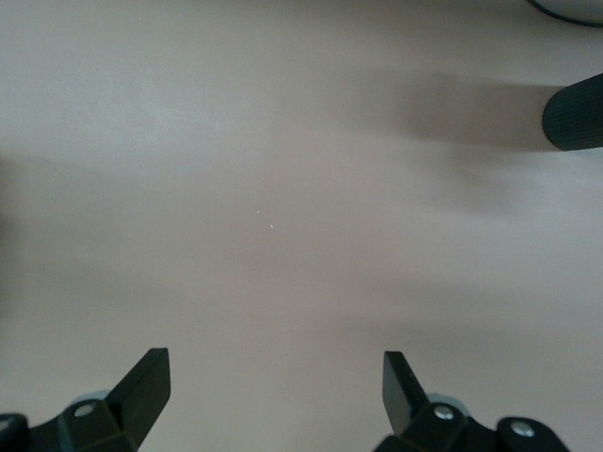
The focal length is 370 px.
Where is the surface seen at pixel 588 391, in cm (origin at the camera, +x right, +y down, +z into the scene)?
(47.0, 27.1, 59.7)

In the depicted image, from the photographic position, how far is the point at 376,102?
1.774 ft

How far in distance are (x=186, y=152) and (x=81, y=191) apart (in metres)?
0.17

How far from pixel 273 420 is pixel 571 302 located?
0.52 metres

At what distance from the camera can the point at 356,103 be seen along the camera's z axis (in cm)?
54.1

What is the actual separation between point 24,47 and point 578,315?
945mm

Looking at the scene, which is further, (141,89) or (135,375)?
(141,89)

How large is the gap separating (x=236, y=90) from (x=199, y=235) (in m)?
0.23

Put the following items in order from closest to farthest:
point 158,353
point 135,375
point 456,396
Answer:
point 135,375
point 158,353
point 456,396

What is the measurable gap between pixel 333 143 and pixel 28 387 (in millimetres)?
637

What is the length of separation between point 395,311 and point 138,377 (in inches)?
19.91

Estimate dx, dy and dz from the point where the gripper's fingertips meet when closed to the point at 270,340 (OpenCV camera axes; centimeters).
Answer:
(-4.2, 12.3, 42.4)

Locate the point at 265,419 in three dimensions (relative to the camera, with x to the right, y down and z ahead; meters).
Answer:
(-0.065, 0.321, 0.606)

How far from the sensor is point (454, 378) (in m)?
0.59

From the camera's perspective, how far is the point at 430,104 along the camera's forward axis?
541mm

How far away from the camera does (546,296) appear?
578mm

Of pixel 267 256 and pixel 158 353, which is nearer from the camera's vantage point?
pixel 158 353

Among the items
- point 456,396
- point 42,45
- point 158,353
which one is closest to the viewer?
point 158,353

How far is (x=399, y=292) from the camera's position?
0.58m

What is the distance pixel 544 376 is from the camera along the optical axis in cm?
59.4

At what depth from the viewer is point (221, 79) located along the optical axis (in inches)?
21.13

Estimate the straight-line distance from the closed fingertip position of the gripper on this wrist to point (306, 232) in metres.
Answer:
0.41

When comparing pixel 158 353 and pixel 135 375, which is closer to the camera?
pixel 135 375

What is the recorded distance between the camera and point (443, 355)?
1.936 ft

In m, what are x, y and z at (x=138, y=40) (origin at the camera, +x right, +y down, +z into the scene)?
(-0.242, -0.275, 0.530)

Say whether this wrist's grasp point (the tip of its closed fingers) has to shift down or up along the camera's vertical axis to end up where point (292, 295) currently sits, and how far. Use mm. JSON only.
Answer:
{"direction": "down", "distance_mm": 48}

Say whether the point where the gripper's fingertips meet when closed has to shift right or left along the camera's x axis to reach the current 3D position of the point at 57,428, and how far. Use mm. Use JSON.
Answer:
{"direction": "left", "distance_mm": 59}
